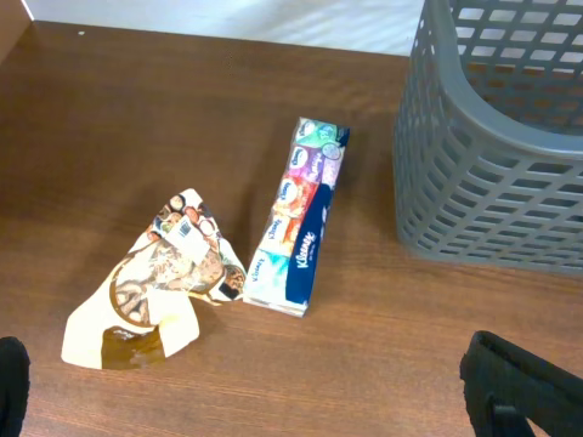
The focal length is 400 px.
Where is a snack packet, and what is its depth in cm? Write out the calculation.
Position in the image: (131, 327)
Endpoints: (101, 368), (219, 231)
Apparent span = sqrt((219 - 101)^2 + (368 - 231)^2) = 181 px
Actual span: about 19.3 cm
Depth = focal length * actual span / apparent span = 400 * 19.3 / 181 = 42.7 cm
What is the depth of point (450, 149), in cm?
32.8
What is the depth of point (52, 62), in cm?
68.7
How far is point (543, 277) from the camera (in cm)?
49.6
